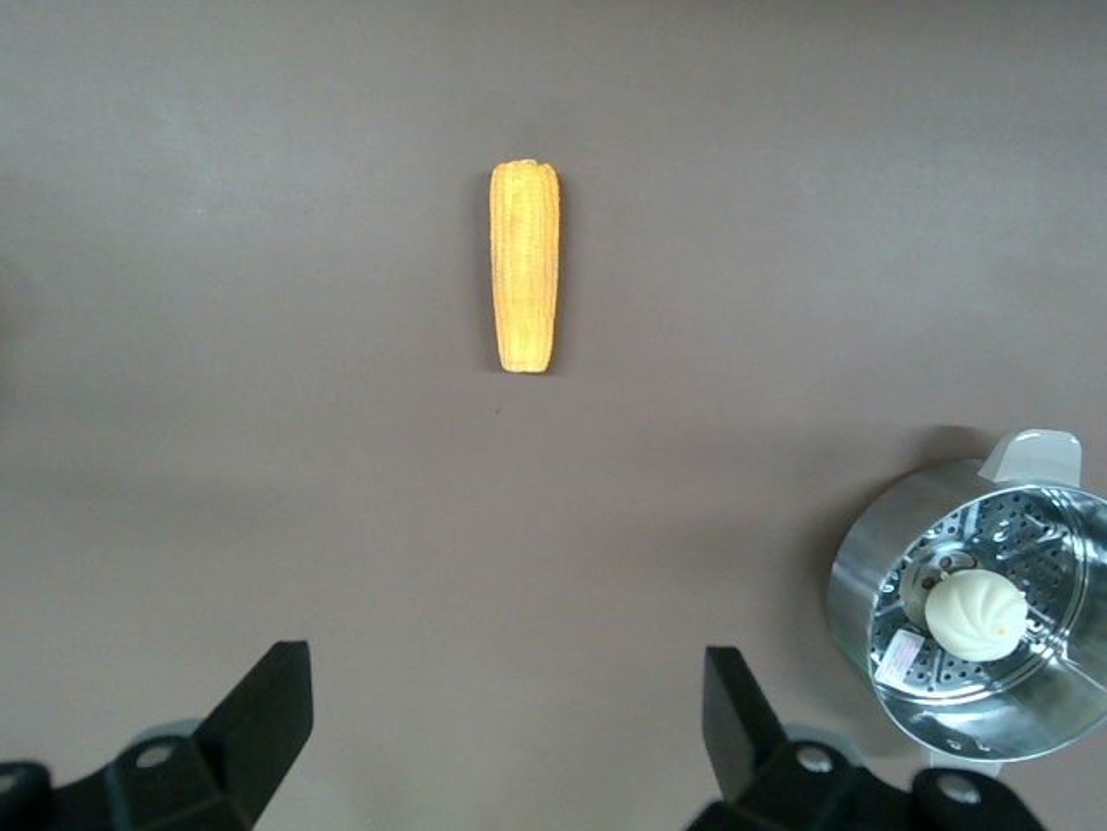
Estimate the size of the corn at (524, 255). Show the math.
Real size ≈ 15.3 cm
Endpoints: (524, 160), (524, 373)
Size in pixels = 373 - 160 = 213 px
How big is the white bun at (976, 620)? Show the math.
Real size ≈ 7.7 cm
Endpoints: (976, 570), (976, 662)
Size in pixels = 662 - 570 = 92 px
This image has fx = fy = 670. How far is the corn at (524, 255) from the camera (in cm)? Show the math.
Depth = focal length * real size / size in pixels = 670 * 15.3 / 213 = 48.1 cm
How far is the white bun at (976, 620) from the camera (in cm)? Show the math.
Depth = focal length * real size / size in pixels = 670 * 7.7 / 92 = 56.1 cm
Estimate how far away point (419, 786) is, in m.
0.62
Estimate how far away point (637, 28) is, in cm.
49.5
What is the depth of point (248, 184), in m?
0.51
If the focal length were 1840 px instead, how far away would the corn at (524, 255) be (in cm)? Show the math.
Depth = focal length * real size / size in pixels = 1840 * 15.3 / 213 = 132.2 cm
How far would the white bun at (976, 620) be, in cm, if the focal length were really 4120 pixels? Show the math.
Depth = focal length * real size / size in pixels = 4120 * 7.7 / 92 = 344.8 cm
